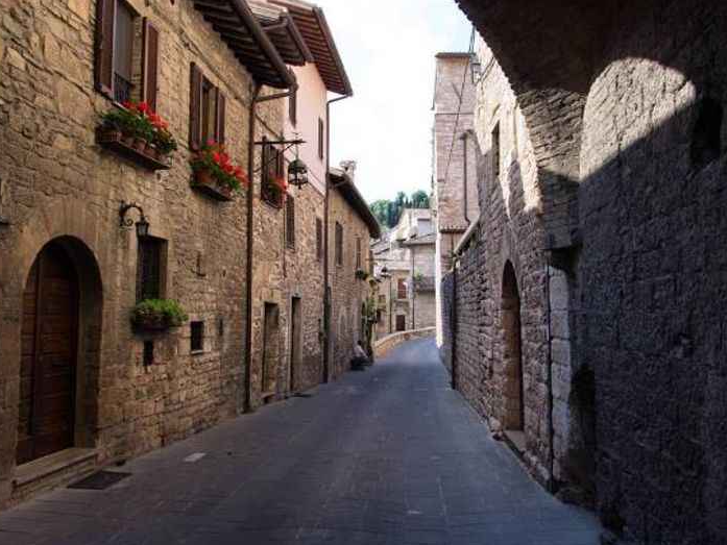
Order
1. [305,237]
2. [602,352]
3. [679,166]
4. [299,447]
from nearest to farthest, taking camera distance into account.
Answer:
1. [679,166]
2. [602,352]
3. [299,447]
4. [305,237]

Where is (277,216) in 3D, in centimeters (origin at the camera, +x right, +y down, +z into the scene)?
(-171, -113, 1351)

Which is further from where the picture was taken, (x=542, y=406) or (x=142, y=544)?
(x=542, y=406)

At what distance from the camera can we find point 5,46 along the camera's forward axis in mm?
5202

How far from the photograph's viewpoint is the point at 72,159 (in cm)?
614

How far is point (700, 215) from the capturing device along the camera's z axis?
2.91 m

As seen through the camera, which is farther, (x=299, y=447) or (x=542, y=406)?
(x=299, y=447)

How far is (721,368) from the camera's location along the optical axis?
275cm

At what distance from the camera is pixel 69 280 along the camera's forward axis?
6603 mm

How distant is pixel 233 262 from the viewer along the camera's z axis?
10775mm

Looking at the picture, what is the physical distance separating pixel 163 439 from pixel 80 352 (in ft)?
6.20

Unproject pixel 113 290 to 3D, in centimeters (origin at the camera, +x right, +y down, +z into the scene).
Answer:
(-257, 18, 694)

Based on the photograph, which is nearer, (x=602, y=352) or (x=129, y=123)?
(x=602, y=352)

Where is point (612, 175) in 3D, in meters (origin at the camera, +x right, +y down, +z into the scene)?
(1.51, -0.59, 4.07)

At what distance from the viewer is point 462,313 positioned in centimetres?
1389

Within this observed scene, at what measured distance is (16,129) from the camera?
531cm

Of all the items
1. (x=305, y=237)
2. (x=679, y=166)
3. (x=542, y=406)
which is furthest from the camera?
(x=305, y=237)

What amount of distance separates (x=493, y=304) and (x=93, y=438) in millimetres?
5148

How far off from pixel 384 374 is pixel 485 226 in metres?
11.1

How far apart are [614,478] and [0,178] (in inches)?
189

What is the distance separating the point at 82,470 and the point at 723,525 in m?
5.47

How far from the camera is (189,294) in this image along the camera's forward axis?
8.93 metres

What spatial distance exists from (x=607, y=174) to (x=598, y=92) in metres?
0.63
